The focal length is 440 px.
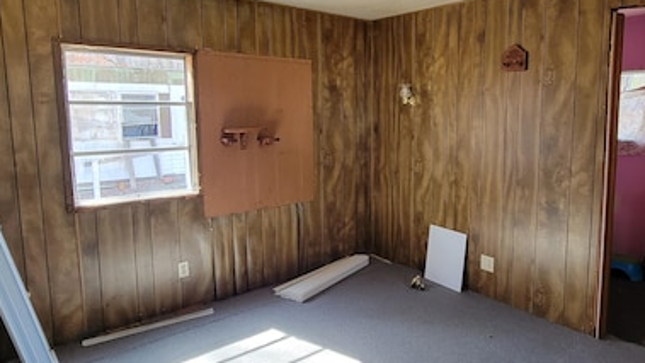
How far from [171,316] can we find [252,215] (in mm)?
899

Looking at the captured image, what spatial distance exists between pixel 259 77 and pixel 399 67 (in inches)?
49.4

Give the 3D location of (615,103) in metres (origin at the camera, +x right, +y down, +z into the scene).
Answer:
(1.83, -0.49, 2.44)

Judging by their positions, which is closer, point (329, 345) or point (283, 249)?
point (329, 345)

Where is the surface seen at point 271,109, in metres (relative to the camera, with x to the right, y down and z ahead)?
(-0.39, -0.60, 3.71)

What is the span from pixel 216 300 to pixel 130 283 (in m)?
0.63

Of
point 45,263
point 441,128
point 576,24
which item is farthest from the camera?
point 441,128

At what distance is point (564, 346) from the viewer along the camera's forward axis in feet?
8.66

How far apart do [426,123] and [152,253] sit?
7.63 feet

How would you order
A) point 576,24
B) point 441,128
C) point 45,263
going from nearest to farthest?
1. point 576,24
2. point 45,263
3. point 441,128

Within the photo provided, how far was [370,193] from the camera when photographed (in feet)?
14.5

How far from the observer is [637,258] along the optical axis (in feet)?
12.3

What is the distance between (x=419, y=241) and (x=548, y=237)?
1.31m

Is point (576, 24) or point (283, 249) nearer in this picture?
point (576, 24)

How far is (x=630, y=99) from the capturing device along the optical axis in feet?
12.2

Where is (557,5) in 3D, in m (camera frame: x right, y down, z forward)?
(1.57, -1.17, 2.63)

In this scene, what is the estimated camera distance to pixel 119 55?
10.4ft

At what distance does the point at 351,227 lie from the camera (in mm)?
4380

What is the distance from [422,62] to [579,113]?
147 cm

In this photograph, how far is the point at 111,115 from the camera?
321 centimetres

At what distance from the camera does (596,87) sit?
8.21 feet

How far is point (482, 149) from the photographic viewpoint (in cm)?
332

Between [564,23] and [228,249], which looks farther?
[228,249]
